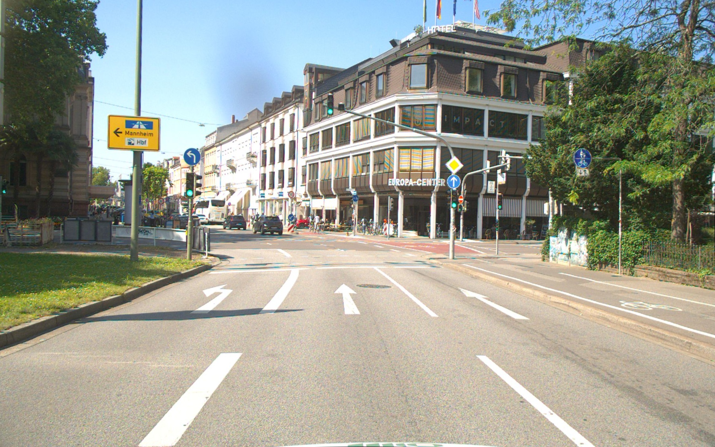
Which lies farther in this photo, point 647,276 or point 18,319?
point 647,276

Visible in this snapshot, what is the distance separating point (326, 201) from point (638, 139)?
48.0 m

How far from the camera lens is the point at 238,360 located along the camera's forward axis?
6.69 m

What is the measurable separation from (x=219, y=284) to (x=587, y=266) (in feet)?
44.6

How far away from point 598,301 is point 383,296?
4.30m

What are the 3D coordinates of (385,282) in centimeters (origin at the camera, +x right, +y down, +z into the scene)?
(57, 157, 1582)

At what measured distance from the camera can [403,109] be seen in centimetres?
5039

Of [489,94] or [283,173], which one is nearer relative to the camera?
[489,94]

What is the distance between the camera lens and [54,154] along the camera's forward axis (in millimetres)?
43072

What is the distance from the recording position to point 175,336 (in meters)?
8.09

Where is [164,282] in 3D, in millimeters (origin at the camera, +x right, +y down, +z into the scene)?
(-4829, 1440, 14559)

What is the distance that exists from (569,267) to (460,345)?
15720 mm

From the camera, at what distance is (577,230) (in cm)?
2271

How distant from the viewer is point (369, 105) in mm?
54424

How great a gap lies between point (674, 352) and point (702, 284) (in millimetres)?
8805

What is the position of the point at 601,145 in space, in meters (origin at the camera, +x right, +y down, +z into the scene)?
(8.31, -2.47, 20.94)

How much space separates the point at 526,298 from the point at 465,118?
38.7 metres

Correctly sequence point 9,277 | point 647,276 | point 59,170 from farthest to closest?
point 59,170
point 647,276
point 9,277

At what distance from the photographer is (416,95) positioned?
49324 millimetres

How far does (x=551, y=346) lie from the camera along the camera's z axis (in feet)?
25.6

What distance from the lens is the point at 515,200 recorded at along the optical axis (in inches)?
2105

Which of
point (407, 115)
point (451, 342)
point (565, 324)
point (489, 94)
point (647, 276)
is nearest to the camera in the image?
point (451, 342)

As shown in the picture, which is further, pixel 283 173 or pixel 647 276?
pixel 283 173
